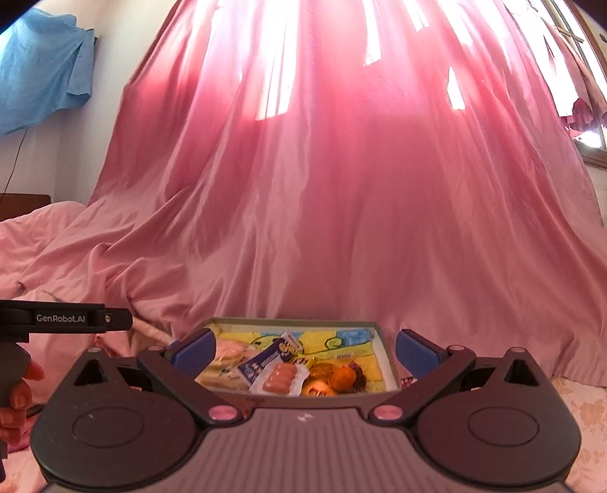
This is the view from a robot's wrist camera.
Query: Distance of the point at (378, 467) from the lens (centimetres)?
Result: ~4.1 centimetres
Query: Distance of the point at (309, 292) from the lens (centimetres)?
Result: ~57.6 centimetres
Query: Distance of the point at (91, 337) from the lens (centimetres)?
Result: ~41.6 centimetres
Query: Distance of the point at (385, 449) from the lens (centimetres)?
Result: ~4.5 centimetres
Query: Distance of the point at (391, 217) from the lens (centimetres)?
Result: ~59.6 centimetres
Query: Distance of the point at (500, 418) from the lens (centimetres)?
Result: ~4.6 centimetres
